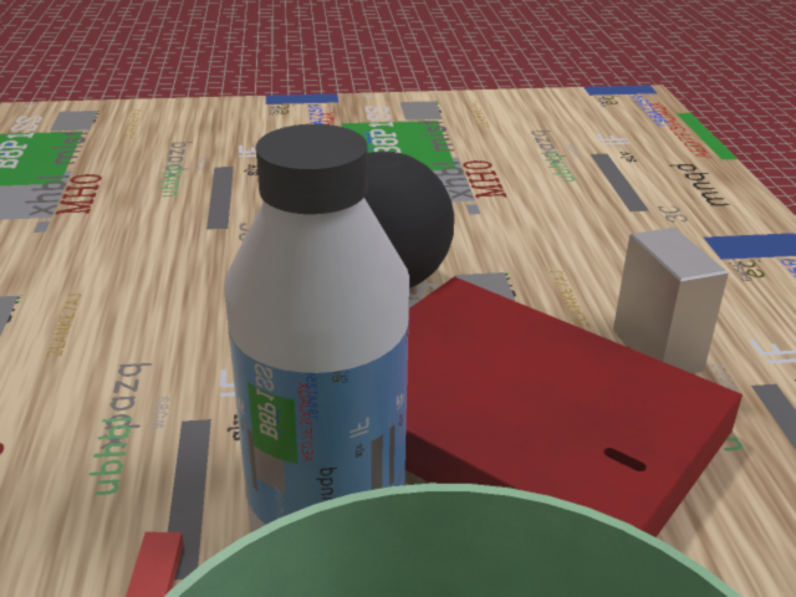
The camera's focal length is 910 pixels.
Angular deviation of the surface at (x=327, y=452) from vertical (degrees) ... 0°
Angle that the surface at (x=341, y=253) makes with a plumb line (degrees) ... 27°
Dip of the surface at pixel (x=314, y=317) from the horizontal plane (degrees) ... 63°
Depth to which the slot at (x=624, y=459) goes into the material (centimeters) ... 0.4 cm
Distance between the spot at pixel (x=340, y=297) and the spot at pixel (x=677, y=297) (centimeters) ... 17.2 cm
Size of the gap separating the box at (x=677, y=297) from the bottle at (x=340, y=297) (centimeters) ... 12.8 cm
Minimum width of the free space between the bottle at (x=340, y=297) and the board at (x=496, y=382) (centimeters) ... 0.7 cm
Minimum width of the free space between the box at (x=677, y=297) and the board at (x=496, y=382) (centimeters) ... 1.1 cm
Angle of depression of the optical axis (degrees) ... 33°
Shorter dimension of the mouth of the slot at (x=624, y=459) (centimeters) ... 0.5 cm
